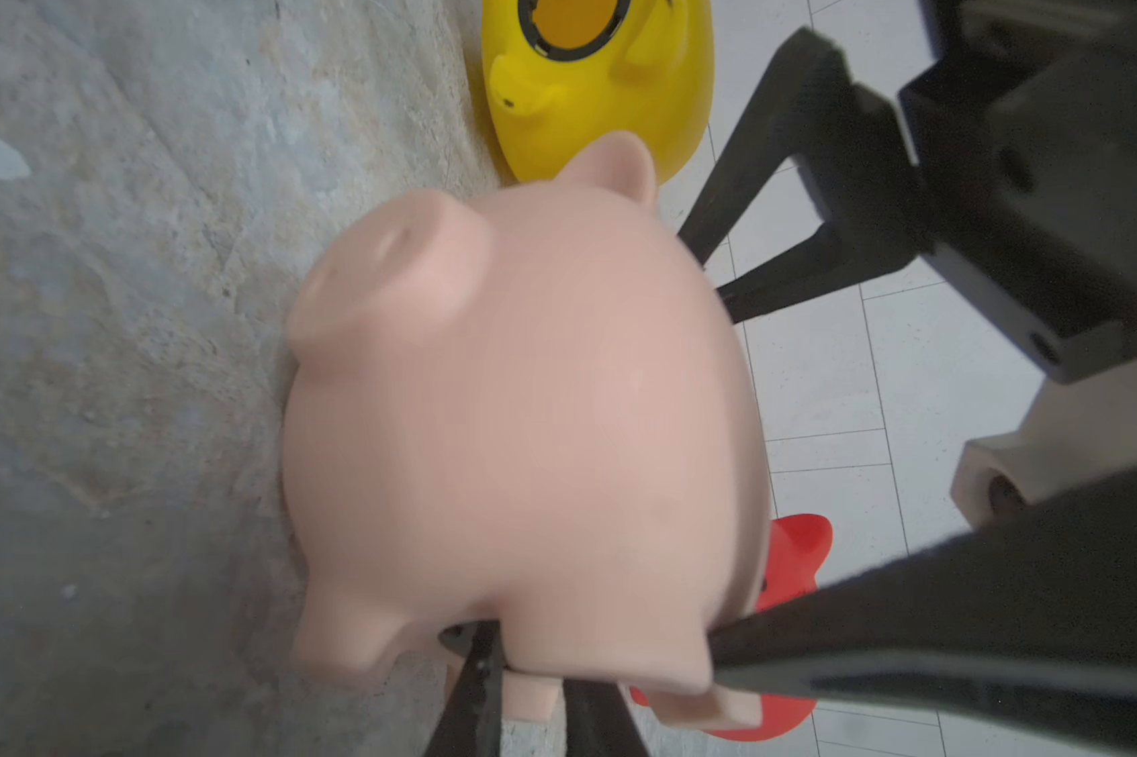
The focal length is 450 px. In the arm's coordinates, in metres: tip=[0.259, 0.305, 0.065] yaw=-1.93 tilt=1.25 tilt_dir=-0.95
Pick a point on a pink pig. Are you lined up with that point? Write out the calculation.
Pink pig: at (527, 459)
Where the gripper would land, going straight down: (534, 636)
Error right in the picture ≈ -0.038 m
Error up in the picture ≈ 0.023 m
Picture right, in the arm's axes = (cos(yaw), sin(yaw)) = (cos(-1.93), sin(-1.93)) = (-0.352, -0.936)
Picture up, in the arm's axes = (-sin(yaw), cos(yaw)) = (0.936, -0.352)
Move = error right * picture right + error up * picture up = -0.038 * (-0.352, -0.936) + 0.023 * (0.936, -0.352) = (0.035, 0.027) m
Target = tip + move = (0.259, 0.305) + (0.035, 0.027) = (0.294, 0.332) m
Distance to move = sqrt(0.035^2 + 0.027^2) = 0.044 m
Lined up (within 0.02 m)? 0.044 >= 0.02, so no
